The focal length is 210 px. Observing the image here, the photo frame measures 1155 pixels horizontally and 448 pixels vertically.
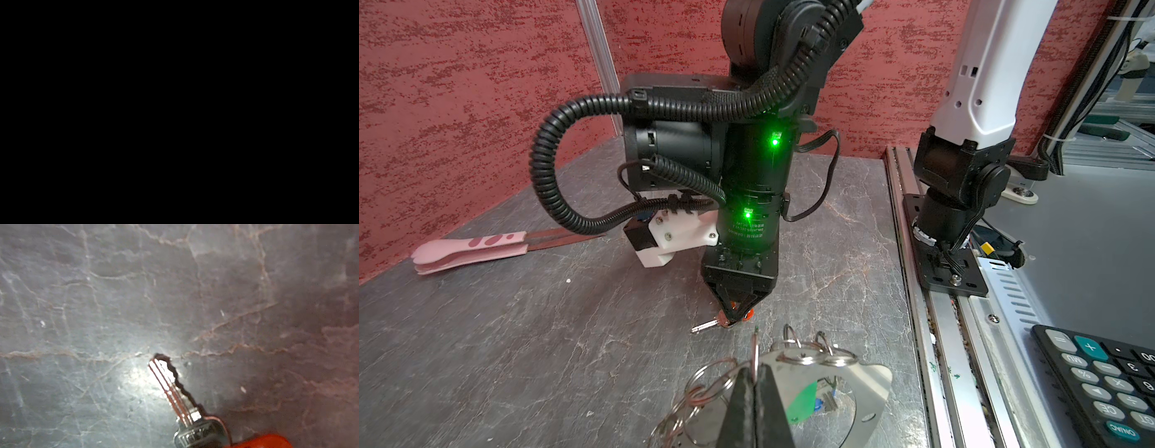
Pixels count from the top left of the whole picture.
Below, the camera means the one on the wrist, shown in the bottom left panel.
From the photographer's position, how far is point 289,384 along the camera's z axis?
80 millimetres

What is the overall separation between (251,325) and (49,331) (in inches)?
3.45

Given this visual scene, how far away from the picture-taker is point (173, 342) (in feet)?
0.292

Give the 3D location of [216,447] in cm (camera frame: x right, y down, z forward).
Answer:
(1.8, 4.9, 9.4)

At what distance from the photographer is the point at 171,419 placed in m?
0.098

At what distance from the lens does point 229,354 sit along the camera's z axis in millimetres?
84

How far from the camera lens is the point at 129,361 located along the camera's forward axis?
0.315 feet

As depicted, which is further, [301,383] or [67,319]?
[67,319]

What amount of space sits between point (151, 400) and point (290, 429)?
0.064 meters

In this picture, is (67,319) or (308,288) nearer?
(308,288)

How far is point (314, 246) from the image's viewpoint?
6.7 cm

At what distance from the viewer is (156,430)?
101mm

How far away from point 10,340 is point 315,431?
0.469ft

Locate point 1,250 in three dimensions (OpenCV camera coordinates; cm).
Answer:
(-7.0, -3.2, 9.9)

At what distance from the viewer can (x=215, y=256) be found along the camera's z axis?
77 millimetres

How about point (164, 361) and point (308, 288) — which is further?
point (164, 361)

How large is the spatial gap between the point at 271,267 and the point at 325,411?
6.1 centimetres
